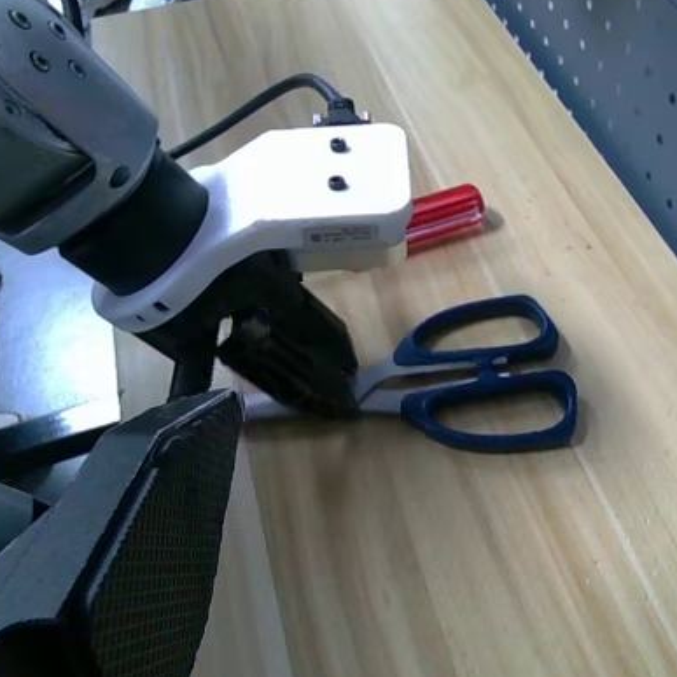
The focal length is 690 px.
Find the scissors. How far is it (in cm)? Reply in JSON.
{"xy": [488, 364], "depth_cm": 31.3}
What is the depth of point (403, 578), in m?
0.262
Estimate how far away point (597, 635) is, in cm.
24.7
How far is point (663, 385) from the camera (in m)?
0.309
